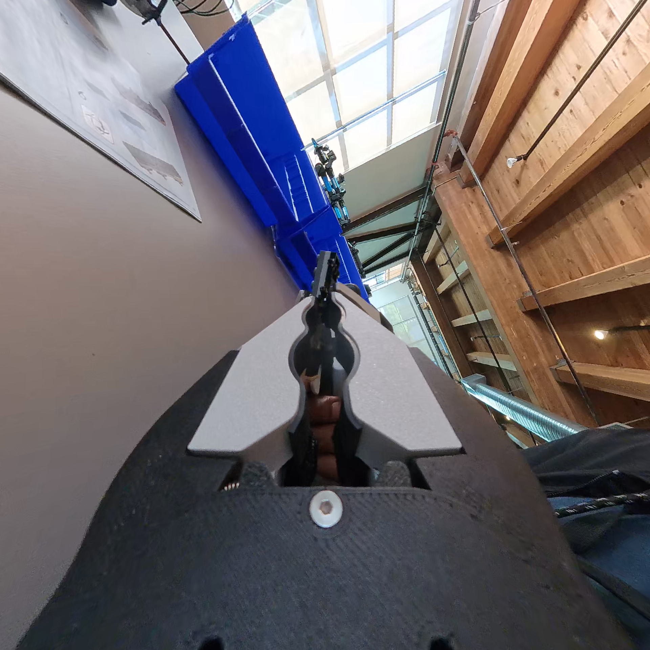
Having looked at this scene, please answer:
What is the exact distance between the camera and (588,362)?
396.0 cm

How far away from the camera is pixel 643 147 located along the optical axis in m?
2.322

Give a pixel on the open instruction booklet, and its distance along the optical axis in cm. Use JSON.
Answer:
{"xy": [105, 105], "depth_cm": 17.5}

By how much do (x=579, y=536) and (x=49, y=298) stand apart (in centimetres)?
32.8

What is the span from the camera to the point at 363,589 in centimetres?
4.1

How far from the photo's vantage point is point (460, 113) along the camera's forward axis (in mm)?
3992

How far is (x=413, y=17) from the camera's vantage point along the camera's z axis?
104.79 inches

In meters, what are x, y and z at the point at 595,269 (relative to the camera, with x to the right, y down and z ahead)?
(3.262, -0.664, 3.291)

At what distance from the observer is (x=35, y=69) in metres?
0.132

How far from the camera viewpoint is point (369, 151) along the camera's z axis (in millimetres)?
4182

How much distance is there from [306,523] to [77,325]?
0.377ft

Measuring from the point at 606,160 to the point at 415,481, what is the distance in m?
4.112

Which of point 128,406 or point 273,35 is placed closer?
point 128,406

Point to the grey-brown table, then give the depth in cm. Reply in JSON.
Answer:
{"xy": [105, 316], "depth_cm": 11.9}

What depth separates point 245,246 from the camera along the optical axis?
0.314 meters

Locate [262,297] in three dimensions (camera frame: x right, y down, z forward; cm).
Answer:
(-6.9, -3.0, 29.9)

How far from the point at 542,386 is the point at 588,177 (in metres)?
3.111

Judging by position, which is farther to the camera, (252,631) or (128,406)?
(128,406)

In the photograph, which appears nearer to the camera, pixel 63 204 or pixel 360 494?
pixel 360 494

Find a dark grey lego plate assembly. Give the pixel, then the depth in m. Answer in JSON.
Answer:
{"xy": [326, 274], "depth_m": 0.151}
